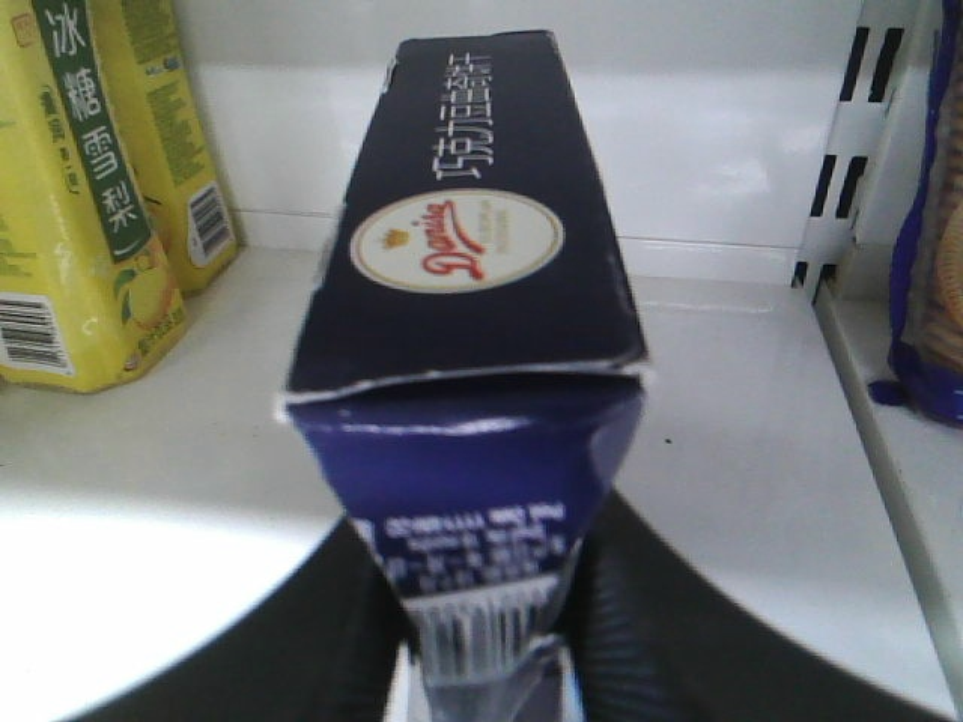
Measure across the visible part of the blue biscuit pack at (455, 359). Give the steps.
Actual span ≈ 3.5 cm
Opposite edges: (309, 312), (636, 419)
Apparent span = √((636 − 309)² + (419 − 312)²) = 344 px
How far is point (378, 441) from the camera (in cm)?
6.6
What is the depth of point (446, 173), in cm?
10.2
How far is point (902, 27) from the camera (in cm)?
26.6
